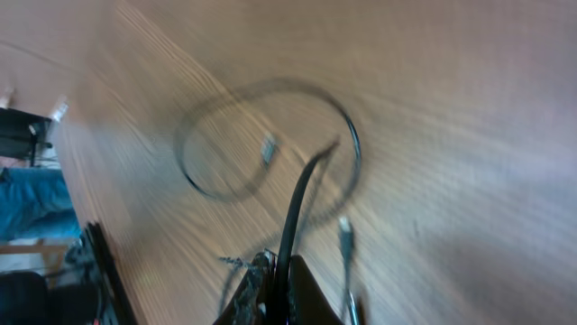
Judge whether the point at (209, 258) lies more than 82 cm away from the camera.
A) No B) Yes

A) No

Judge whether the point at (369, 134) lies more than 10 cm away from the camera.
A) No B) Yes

B) Yes

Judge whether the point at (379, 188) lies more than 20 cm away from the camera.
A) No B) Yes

B) Yes

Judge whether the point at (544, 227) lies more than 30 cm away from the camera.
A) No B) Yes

A) No

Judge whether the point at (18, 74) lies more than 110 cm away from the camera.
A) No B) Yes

A) No

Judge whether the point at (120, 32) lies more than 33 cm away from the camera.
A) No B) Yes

B) Yes

